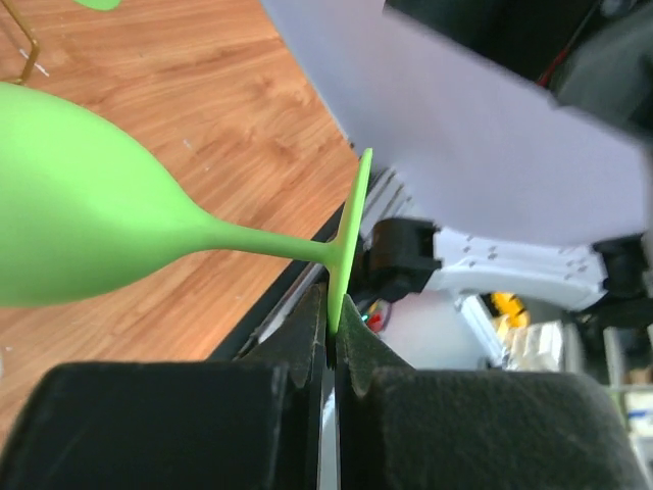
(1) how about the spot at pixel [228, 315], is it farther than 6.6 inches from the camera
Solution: Yes.
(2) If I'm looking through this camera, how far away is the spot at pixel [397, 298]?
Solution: Roughly 45.6 centimeters.
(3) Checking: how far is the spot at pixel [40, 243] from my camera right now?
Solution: Roughly 11.4 centimeters.
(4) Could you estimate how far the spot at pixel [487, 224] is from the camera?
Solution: Roughly 76.0 centimeters.
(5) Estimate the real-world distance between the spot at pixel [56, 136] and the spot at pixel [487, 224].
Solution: Roughly 74.6 centimeters.
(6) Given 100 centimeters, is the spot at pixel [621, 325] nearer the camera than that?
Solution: Yes.
